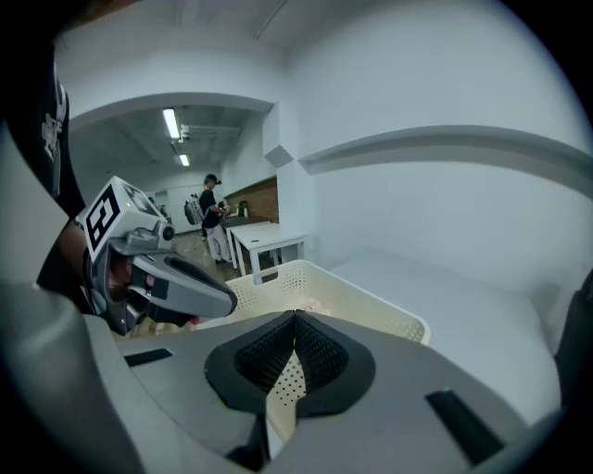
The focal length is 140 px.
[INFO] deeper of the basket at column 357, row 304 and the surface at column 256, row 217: the surface at column 256, row 217
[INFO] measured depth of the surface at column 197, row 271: 14.8 cm
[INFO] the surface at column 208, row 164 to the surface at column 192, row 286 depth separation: 418.2 cm
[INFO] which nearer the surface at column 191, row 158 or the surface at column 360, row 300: the surface at column 360, row 300
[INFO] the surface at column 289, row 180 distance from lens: 140.2 cm
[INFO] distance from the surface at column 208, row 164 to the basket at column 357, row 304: 593.6 cm
